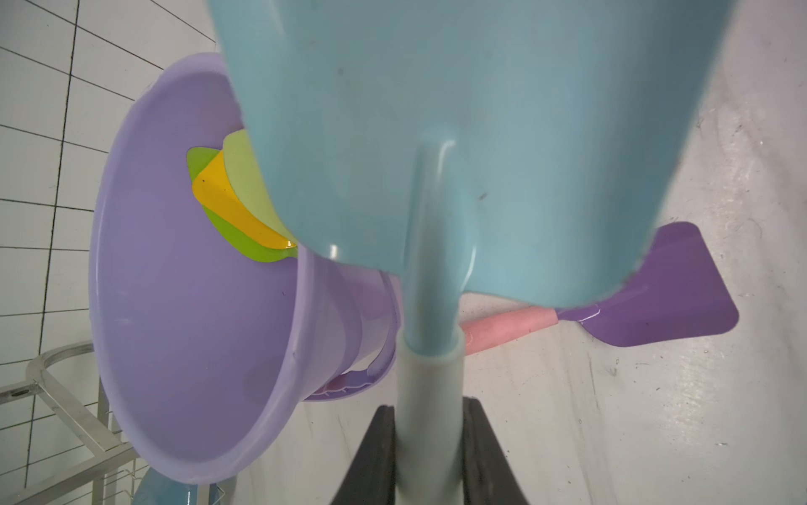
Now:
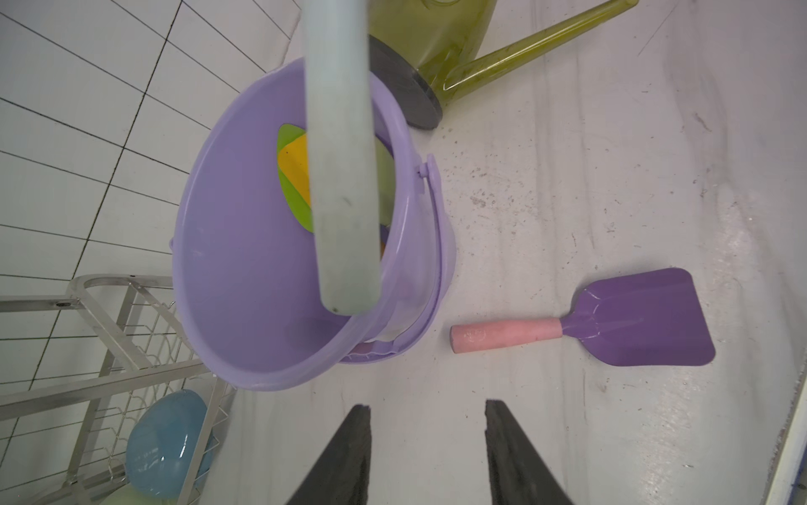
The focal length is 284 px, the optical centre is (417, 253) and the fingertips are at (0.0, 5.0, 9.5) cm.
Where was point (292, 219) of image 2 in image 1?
[234, 253]
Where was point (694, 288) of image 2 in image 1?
[703, 241]
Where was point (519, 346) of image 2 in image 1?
[513, 341]
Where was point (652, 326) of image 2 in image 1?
[659, 295]
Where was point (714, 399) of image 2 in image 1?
[743, 364]
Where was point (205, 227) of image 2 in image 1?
[123, 290]
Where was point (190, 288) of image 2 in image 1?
[116, 366]
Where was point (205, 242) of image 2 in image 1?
[127, 306]
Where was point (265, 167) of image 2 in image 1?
[182, 201]
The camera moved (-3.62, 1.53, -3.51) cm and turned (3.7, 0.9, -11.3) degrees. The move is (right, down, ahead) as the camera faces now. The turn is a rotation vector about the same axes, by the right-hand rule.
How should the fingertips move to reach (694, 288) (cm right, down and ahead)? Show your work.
Same point in image 1: (703, 241)
Lens distortion: small, but non-square pixels can throw off triangulation
Depth ~ 22.1 cm
Right of the camera ~ 21.6 cm
Down from the camera ~ 2.5 cm
Offset = (right, down, depth) - fingertips = (21.6, 2.5, 22.1) - (0.0, 5.0, 9.5) = (21.6, -2.5, 12.6) cm
Would closing now pinch that exact spot? no
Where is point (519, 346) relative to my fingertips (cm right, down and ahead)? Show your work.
Same point in image 1: (513, 341)
Lens distortion: small
With the camera's turn undone = (513, 341) rotated by (-3.7, -0.9, 11.3) degrees = (489, 378)
Shift in y = 378 - 346 = 32 px
Pixels from centre = 378 - 253 = 125 px
Depth = (focal length * move down - pixels from centre * move ahead) / shift = (284 * 1.53 - 125 * (-3.51)) / 32 = (434.52 - (-438.75)) / 32 = 873.27 / 32 = 27.3 cm
Right of the camera ~ 9.8 cm
Down from the camera ~ 8.3 cm
Offset = (right, down, depth) - fingertips = (9.8, 8.3, 27.3) - (0.0, 5.0, 9.5) = (9.8, 3.3, 17.8) cm
Would closing now pinch that exact spot? no
